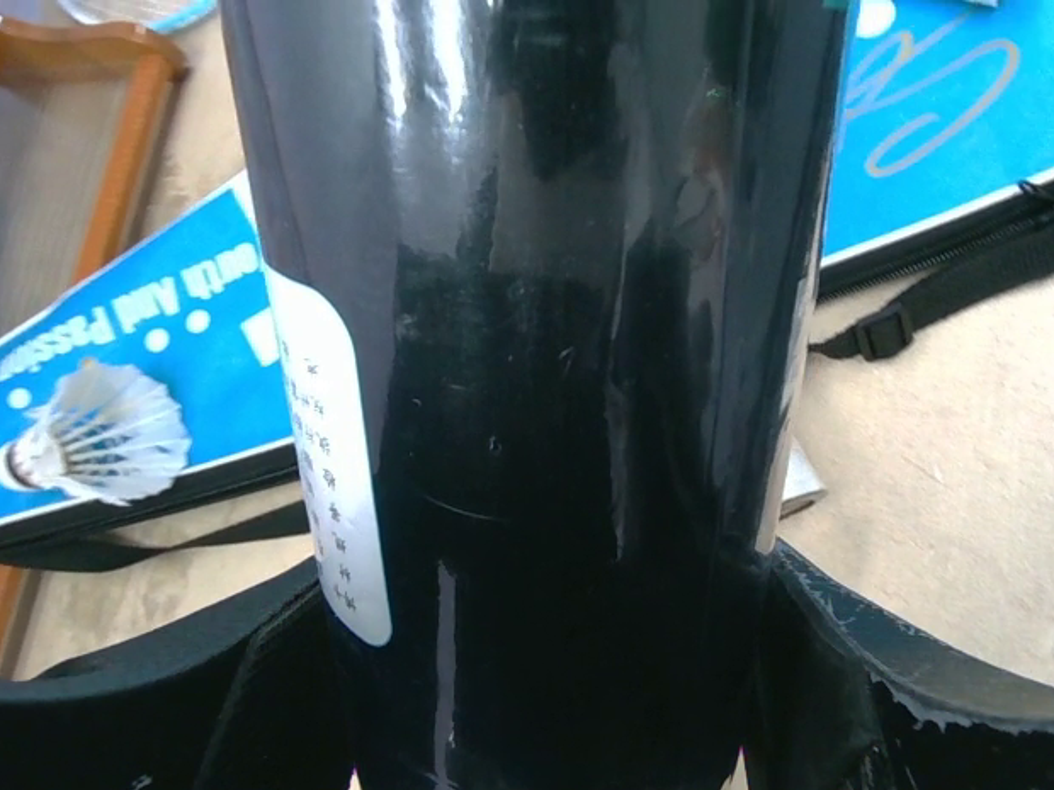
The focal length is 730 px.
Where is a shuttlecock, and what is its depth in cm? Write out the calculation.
Pixel: (104, 445)
Endpoints: (84, 498), (106, 365)
Span in the image = sqrt((106 - 84)**2 + (498 - 365)**2) = 135 px
Actual span ~ 6.2 cm
Depth = focal length * actual span / span in the image = 730 * 6.2 / 135 = 33.5 cm
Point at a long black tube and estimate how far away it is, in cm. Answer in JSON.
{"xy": [539, 162], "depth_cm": 6.0}
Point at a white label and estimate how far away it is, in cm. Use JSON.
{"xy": [313, 338], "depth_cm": 7.2}
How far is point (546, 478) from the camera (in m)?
0.071
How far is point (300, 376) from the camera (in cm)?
7.7
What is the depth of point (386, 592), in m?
0.081
